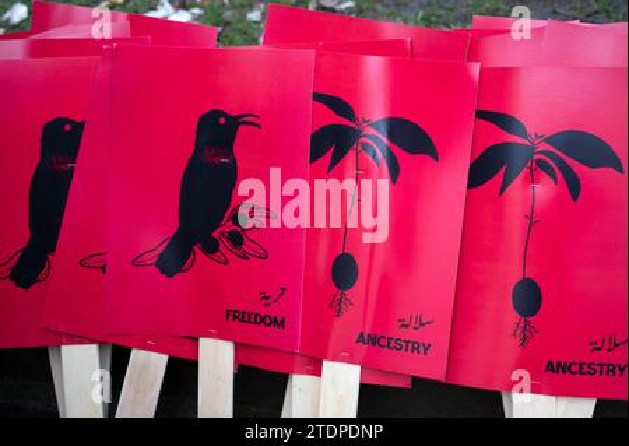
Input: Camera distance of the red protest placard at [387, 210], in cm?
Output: 200.7 centimeters
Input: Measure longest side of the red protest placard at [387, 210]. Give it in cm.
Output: 58.0 centimeters
